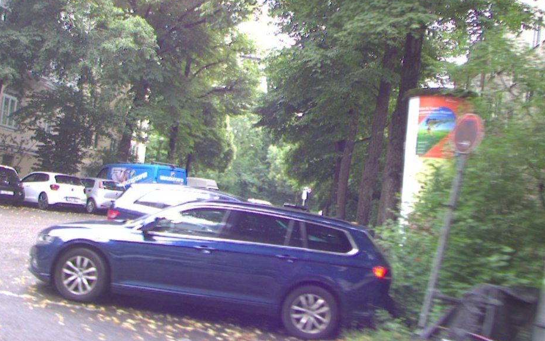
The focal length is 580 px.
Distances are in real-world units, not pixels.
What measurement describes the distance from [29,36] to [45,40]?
0.60 meters

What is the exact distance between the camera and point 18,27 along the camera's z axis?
2233cm

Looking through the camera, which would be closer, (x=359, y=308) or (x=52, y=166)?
(x=359, y=308)

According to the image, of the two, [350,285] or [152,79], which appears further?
[152,79]

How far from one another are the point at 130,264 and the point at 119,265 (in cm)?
13

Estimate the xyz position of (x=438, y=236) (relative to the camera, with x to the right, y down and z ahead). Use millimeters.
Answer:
(2164, 836, 7734)

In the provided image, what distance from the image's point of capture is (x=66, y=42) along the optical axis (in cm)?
2145

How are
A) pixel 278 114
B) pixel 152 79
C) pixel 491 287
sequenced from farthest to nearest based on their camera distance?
pixel 278 114, pixel 152 79, pixel 491 287

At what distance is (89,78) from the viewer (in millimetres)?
22527

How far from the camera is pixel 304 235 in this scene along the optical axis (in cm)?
699

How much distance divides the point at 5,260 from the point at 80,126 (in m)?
18.0

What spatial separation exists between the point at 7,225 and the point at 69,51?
30.8ft

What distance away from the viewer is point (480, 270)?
21.5 ft

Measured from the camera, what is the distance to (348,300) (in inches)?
269

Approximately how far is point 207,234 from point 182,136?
121ft

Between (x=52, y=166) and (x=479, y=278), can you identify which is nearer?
(x=479, y=278)

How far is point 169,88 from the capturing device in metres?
31.9

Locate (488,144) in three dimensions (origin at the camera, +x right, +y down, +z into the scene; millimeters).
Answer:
(2418, -271, 6684)

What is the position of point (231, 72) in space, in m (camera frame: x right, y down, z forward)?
(-3.27, -7.29, 45.34)

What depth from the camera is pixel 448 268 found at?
7.00 metres

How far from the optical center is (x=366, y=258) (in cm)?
701

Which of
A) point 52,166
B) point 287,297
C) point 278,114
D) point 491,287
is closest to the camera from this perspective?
point 491,287

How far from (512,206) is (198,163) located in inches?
1954
